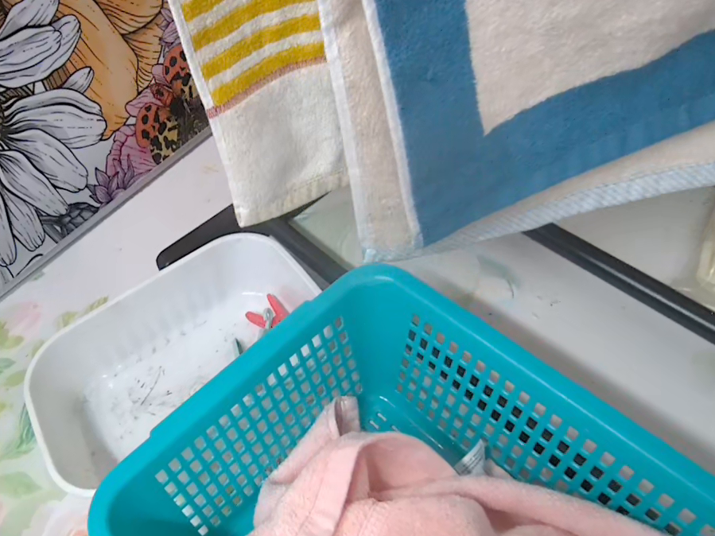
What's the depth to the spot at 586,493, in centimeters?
33 cm

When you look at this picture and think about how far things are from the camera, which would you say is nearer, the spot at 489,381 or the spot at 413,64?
the spot at 413,64

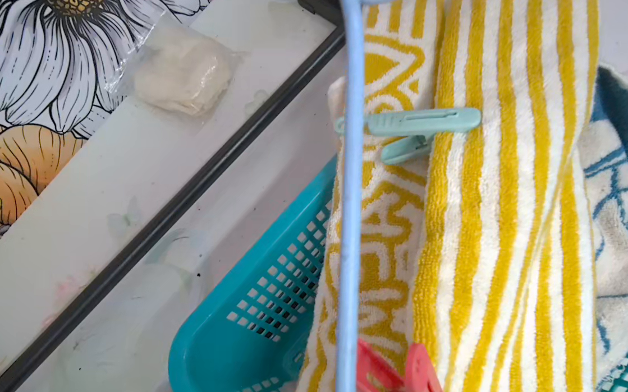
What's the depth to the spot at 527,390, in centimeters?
16 cm

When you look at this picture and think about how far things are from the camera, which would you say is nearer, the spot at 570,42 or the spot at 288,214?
the spot at 570,42

